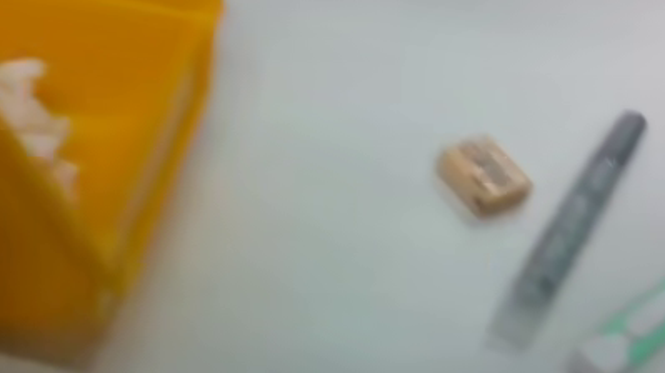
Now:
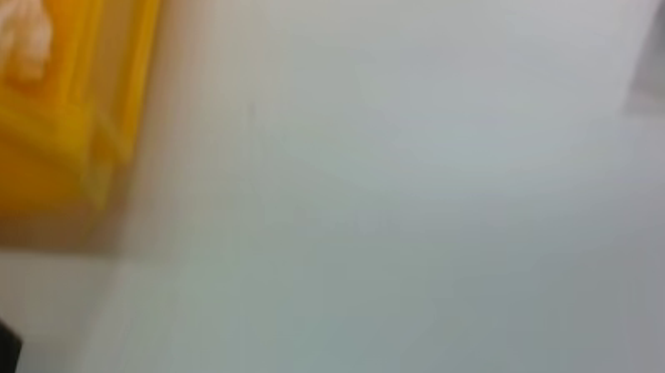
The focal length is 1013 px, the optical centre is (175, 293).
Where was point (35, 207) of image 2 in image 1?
[41, 317]
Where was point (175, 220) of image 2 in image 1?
[142, 357]
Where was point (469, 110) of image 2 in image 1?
[374, 324]
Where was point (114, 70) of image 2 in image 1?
[130, 226]
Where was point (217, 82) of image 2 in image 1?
[190, 267]
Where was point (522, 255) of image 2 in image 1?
out of view
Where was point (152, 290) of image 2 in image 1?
out of view
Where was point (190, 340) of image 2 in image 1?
out of view
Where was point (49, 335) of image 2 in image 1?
out of view
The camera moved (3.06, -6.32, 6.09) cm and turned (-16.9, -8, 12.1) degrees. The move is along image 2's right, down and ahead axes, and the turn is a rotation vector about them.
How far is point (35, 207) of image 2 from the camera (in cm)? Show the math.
Same point in image 1: (41, 317)
Lens distortion: small
Without the rotation = (41, 317) rotated by (16.9, 8, -12.1) degrees = (157, 28)
Disparity in y = 28 − 207 = -179 px
Pixels from centre = 28 − 293 = -265 px
Depth = (focal length × move down − pixels from centre × move ahead) / disparity = (1013 × (-6.32) − (-265) × 6.09) / (-179) = (-6402.16 − (-1613.85)) / (-179) = -4788.31 / (-179) = 26.8 cm
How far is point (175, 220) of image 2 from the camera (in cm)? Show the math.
Same point in image 1: (142, 357)
Lens distortion: small
Without the rotation = (142, 357) rotated by (16.9, 8, -12.1) degrees = (267, 45)
Disparity in y = 45 − 220 = -175 px
Pixels from centre = 45 − 293 = -248 px
Depth = (focal length × move down − pixels from centre × move ahead) / disparity = (1013 × (-6.32) − (-248) × 6.09) / (-175) = (-6402.16 − (-1510.32)) / (-175) = -4891.84 / (-175) = 28.0 cm
